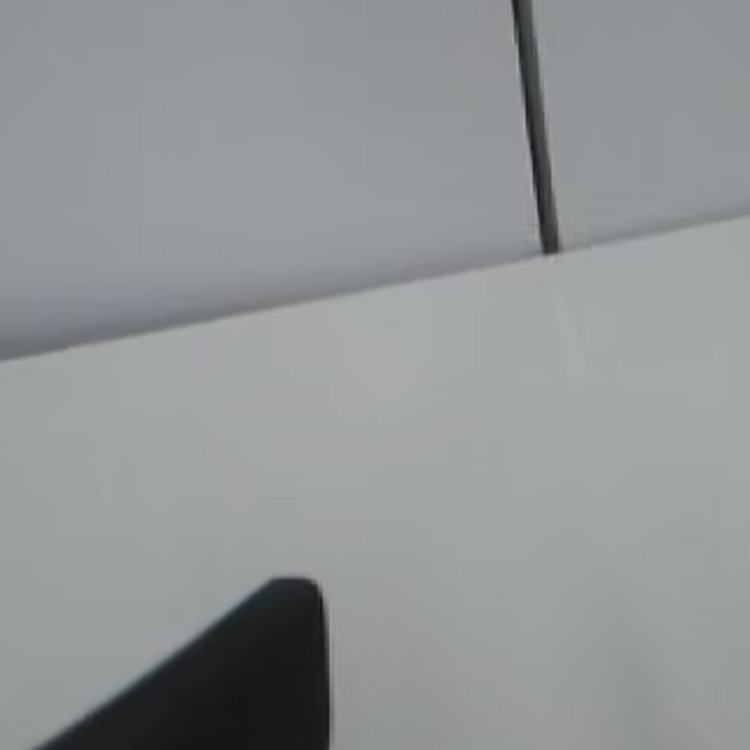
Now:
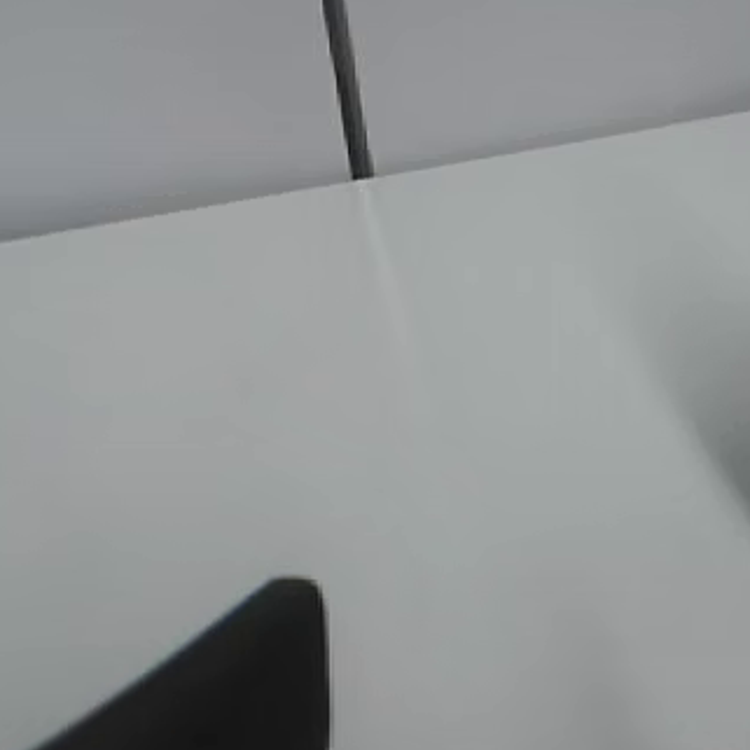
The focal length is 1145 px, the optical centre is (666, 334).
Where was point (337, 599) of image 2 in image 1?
[545, 640]
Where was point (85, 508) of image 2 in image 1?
[332, 549]
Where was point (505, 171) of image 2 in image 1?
[678, 241]
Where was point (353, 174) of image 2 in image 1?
[544, 248]
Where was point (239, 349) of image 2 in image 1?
[451, 408]
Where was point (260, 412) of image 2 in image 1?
[472, 467]
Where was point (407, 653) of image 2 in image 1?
[606, 692]
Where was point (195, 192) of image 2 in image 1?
[407, 260]
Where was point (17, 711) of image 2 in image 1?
hidden
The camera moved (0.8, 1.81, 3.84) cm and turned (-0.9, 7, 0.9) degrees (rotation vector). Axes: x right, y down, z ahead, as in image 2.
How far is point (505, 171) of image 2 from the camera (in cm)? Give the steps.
In image 1: (678, 241)
Lens distortion: small
With the camera's turn undone = (678, 241) rotated by (0.9, -7, -0.9) degrees = (536, 223)
Shift in y = 223 - 171 = 52 px
Pixels from centre = 223 - 334 = -111 px
Depth = (focal length * move down - pixels from centre * move ahead) / shift = (1145 * 1.81 - (-111) * 3.84) / 52 = (2072.45 - (-426.24)) / 52 = 2498.69 / 52 = 48.1 cm
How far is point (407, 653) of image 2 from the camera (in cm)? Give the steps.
In image 1: (606, 692)
Lens distortion: small
With the camera's turn undone = (606, 692) rotated by (0.9, -7, -0.9) degrees = (470, 679)
Shift in x = 470 - 407 = 63 px
Pixels from centre = 470 - 666 = -196 px
Depth = (focal length * move right - pixels from centre * move ahead) / shift = (1145 * 0.8 - (-196) * 3.84) / 63 = (916 - (-752.64)) / 63 = 1668.64 / 63 = 26.5 cm
